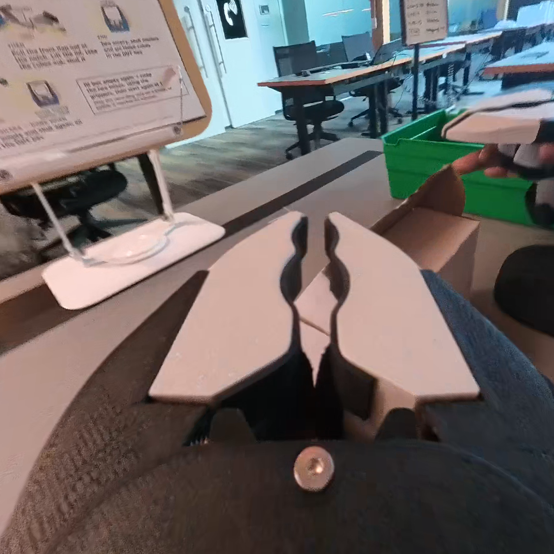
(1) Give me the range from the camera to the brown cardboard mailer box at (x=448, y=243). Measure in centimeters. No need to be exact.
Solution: About 22 cm.
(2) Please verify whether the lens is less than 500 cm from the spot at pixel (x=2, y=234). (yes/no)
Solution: Yes
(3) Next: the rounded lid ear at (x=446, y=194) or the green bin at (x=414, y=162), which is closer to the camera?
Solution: The closer one is the rounded lid ear.
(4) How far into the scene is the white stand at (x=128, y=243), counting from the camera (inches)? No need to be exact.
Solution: Roughly 21 in from the viewpoint.
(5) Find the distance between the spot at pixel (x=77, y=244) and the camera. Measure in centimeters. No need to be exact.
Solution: I'd say 210 cm.
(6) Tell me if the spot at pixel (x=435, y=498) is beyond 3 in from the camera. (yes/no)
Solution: No
